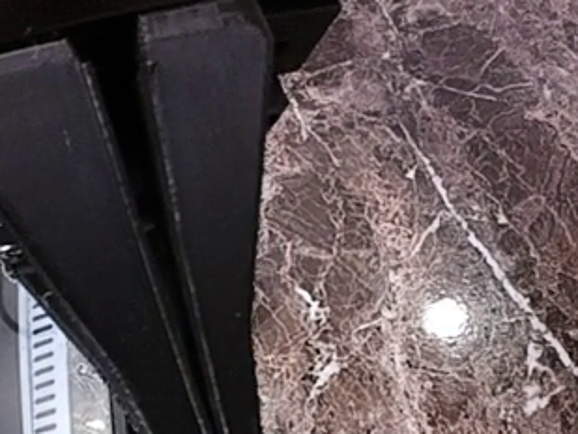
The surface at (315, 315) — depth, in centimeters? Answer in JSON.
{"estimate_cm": 39.5}

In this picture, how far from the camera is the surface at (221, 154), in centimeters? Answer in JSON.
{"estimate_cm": 8.8}

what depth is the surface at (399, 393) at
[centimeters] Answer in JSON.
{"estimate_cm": 35.5}

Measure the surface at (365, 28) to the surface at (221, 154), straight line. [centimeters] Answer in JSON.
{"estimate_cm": 47.8}

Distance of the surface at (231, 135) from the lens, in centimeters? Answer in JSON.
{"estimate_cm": 8.9}

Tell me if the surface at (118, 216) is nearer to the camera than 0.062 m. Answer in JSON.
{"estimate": false}

